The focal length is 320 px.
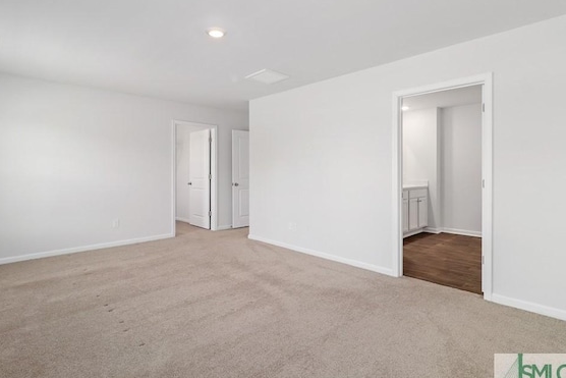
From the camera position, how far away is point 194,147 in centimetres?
678

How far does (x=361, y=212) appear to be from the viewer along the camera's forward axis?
3.92 m

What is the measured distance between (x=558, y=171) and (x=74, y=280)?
4652mm

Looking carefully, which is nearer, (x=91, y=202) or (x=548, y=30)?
(x=548, y=30)

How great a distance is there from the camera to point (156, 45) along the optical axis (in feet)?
9.79

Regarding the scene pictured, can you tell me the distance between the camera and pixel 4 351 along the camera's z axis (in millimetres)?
2064

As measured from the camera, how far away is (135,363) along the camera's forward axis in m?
1.97

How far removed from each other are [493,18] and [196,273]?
3.73 meters

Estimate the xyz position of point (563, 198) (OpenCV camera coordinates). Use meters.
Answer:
(2.21, 0.07, 2.57)

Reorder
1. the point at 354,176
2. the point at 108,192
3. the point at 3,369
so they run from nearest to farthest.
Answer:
1. the point at 3,369
2. the point at 354,176
3. the point at 108,192

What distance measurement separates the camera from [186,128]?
7.56 meters

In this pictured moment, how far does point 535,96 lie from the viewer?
2653mm

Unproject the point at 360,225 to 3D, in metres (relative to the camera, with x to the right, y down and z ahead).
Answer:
(0.95, 0.45, 3.93)

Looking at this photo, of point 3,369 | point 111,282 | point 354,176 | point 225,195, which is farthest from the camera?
point 225,195

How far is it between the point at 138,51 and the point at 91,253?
2.97 meters

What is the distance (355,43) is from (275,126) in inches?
87.2

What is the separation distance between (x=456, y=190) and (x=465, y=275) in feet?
9.78

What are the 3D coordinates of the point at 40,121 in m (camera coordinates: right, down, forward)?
(-3.28, -0.91, 4.12)

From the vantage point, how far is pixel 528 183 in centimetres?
272

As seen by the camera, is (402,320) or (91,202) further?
(91,202)

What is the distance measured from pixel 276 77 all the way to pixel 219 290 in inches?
105

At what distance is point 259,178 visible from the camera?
5350mm
